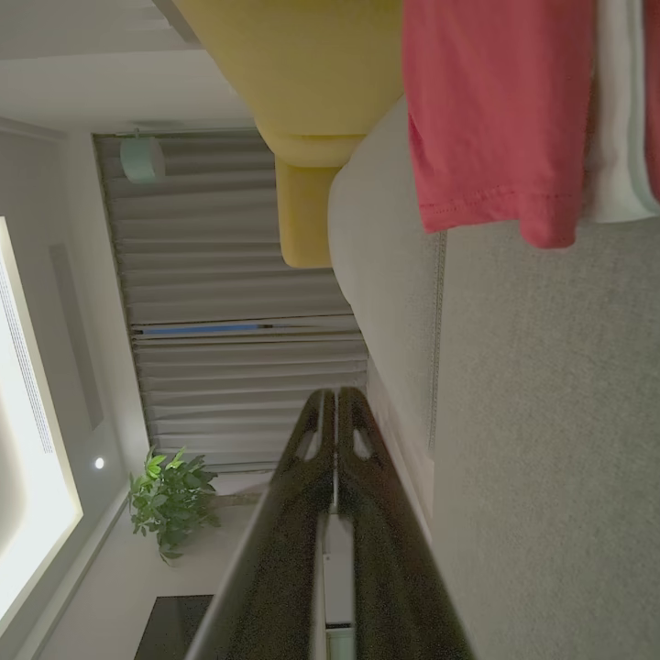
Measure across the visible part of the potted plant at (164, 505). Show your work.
True size ≈ 60.2 cm
Endpoints: (130, 509), (211, 501)
Size in pixels = √((211 − 130)² + (509 − 501)²) = 81 px
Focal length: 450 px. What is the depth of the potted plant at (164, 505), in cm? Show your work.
Distance from the camera = focal length × true size / size in pixels = 450 × 60.2 / 81 = 334.4 cm
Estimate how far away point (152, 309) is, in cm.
376.3
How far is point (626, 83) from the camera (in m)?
0.117
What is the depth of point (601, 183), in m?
0.135
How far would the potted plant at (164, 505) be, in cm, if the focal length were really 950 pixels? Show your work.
Distance from the camera = focal length × true size / size in pixels = 950 × 60.2 / 81 = 706.0 cm
